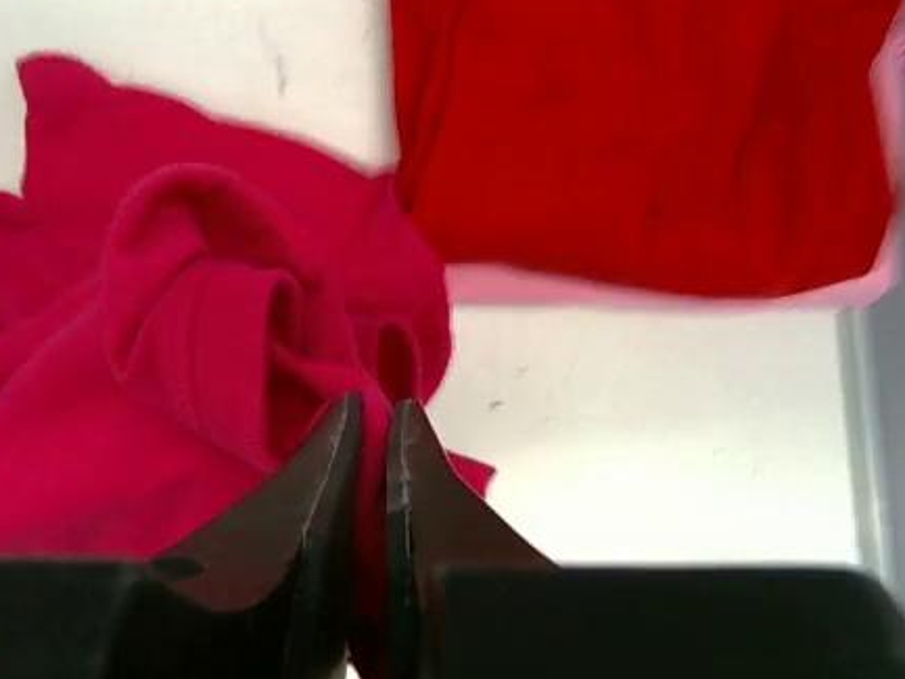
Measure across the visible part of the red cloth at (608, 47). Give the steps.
Physical size ≈ 21.4 cm
Endpoints: (390, 17), (869, 83)
Size in pixels = √((869 − 390)² + (83 − 17)²) = 484 px
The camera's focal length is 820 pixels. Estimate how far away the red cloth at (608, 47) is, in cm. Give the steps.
Depth = focal length × physical size / size in pixels = 820 × 21.4 / 484 = 36.3 cm
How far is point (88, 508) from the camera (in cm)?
20.8
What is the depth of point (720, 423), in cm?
42.2
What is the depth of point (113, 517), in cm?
20.5
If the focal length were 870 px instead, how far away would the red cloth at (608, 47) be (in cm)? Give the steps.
Depth = focal length × physical size / size in pixels = 870 × 21.4 / 484 = 38.5 cm
